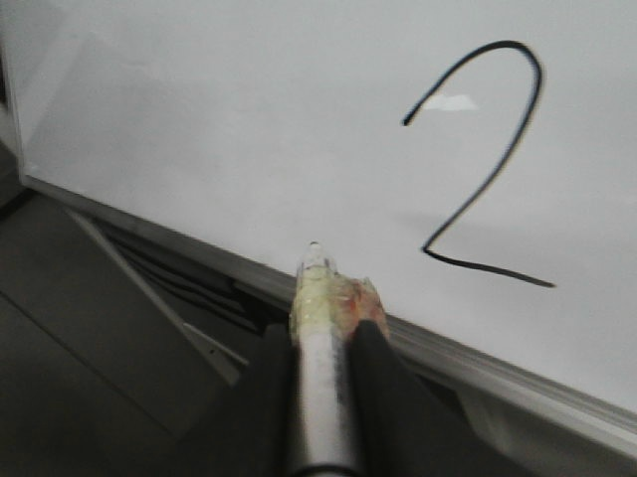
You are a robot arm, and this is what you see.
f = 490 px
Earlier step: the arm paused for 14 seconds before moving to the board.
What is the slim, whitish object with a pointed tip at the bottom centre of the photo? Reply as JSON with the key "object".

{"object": "marker"}

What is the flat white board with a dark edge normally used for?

Writing or drawing on

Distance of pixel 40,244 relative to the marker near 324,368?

1002 millimetres

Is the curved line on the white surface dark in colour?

Yes, it is dark.

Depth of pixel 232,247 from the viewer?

392 millimetres

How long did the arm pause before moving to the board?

14 seconds

